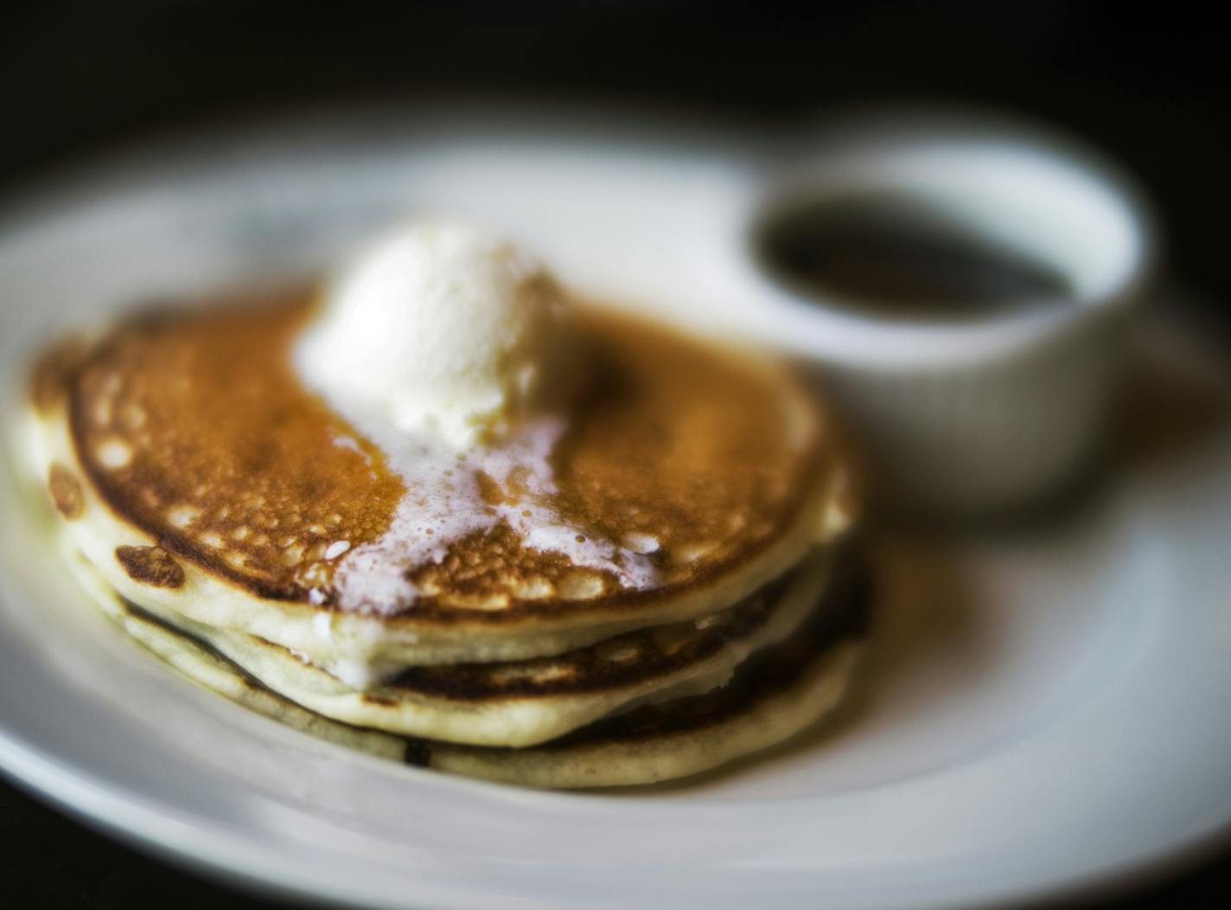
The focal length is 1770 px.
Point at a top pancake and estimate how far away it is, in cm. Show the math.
Position in the image: (335, 491)
Opposite edges: (46, 448), (839, 503)
Span in the image = √((839 - 46)² + (503 - 448)²) = 795 px
Actual span ≈ 11.1 cm
Distance from the camera = focal length × actual span / span in the image = 1770 × 11.1 / 795 = 24.7 cm
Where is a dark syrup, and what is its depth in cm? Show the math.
Position in the image: (902, 259)
Opposite edges: (757, 237), (1070, 291)
Span in the image = √((1070 - 757)² + (291 - 237)²) = 318 px
Actual span ≈ 5.6 cm
Distance from the camera = focal length × actual span / span in the image = 1770 × 5.6 / 318 = 31.2 cm
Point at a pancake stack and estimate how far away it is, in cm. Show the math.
Position in the image: (473, 553)
Opposite edges: (36, 473), (861, 615)
Span in the image = √((861 - 36)² + (615 - 473)²) = 837 px
Actual span ≈ 11.2 cm
Distance from the camera = focal length × actual span / span in the image = 1770 × 11.2 / 837 = 23.7 cm
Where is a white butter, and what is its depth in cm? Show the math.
Position in the image: (433, 333)
Opposite edges: (296, 352), (557, 313)
Span in the image = √((557 - 296)² + (352 - 313)²) = 264 px
Actual span ≈ 3.8 cm
Distance from the camera = focal length × actual span / span in the image = 1770 × 3.8 / 264 = 25.5 cm
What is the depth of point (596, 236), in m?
0.35
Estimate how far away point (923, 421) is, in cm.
28.8
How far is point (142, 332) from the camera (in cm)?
27.7
